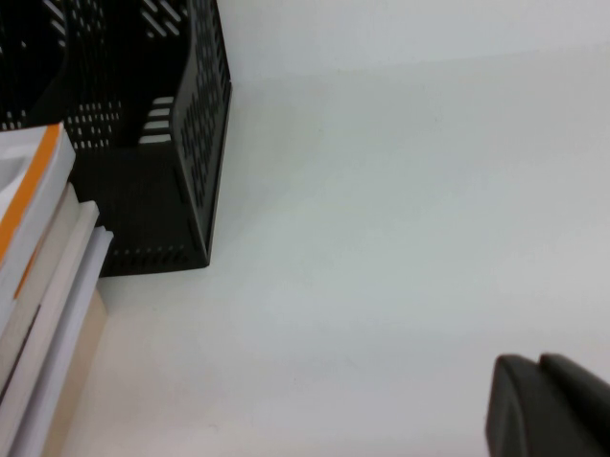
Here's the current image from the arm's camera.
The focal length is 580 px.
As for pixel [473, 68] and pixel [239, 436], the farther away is pixel [473, 68].
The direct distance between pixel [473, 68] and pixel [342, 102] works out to 133 mm.
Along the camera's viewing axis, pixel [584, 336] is 305 mm out.
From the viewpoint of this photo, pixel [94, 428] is 290 mm away.
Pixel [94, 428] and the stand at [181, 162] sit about 146 mm from each other.
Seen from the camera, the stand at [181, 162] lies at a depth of 324 mm.
